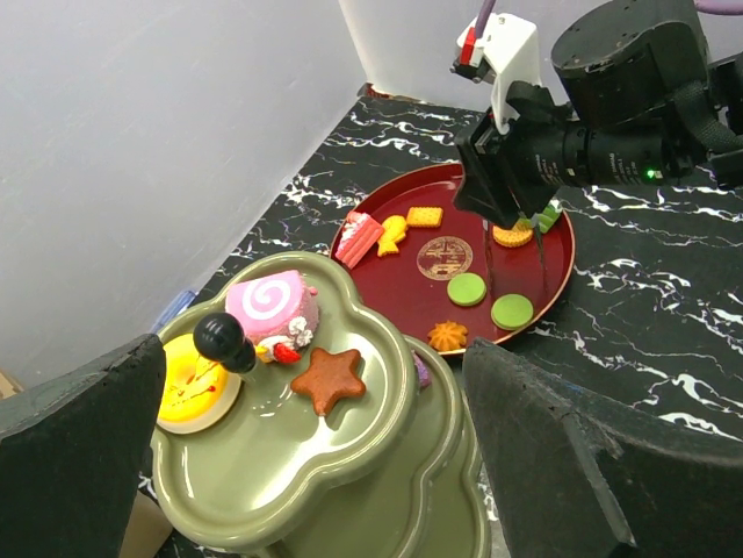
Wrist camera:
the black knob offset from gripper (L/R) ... 5.3 cm to the left.
